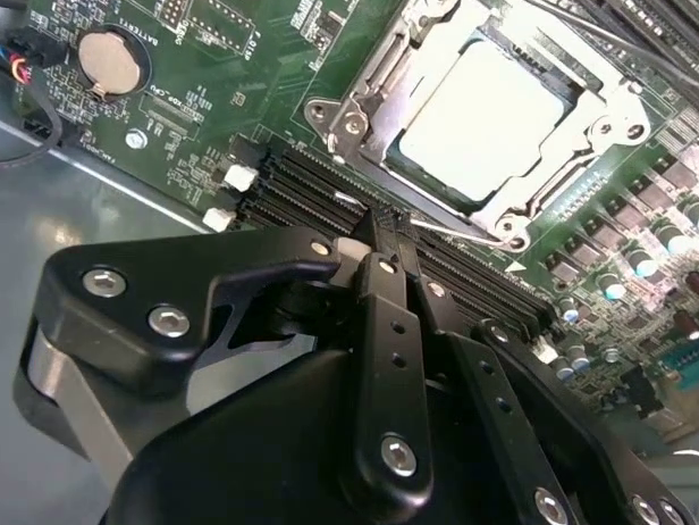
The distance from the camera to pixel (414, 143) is 15.3 cm.
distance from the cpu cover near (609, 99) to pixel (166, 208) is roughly 16.4 cm
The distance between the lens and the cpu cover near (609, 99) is 14.5 cm.
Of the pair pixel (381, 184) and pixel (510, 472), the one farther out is pixel (381, 184).
